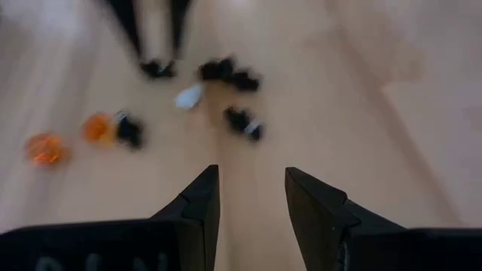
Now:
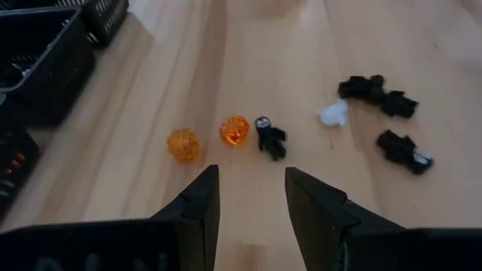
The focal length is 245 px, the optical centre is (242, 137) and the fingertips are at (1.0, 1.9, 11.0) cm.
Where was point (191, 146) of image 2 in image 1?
[55, 148]
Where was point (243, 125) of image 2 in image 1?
[105, 121]
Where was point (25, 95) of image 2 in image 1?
out of view
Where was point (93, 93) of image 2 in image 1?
out of view
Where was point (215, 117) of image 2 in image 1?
[78, 117]
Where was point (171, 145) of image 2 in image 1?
[32, 150]
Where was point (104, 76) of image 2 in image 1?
out of view
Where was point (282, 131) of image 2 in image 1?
[141, 120]
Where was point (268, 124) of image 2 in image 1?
[126, 116]
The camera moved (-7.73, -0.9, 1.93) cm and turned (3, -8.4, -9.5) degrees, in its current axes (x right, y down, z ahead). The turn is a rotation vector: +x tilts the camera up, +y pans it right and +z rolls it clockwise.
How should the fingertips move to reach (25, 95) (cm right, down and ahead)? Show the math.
In image 1: out of view, so can't triangulate
Estimated depth ≈ 17.5 cm
Right of the camera ≈ -15.8 cm
Down from the camera ≈ -3.1 cm
Offset = (right, down, depth) - fingertips = (-15.8, -3.1, 17.5) - (1.0, 1.9, 11.0) = (-16.8, -5.0, 6.5) cm
Between the fingers? no
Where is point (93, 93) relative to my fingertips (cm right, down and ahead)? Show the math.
In image 1: out of view, so can't triangulate
Estimated depth ≈ 23.2 cm
Right of the camera ≈ -14.4 cm
Down from the camera ≈ -4.2 cm
Offset = (right, down, depth) - fingertips = (-14.4, -4.2, 23.2) - (1.0, 1.9, 11.0) = (-15.4, -6.1, 12.2) cm
Between the fingers? no
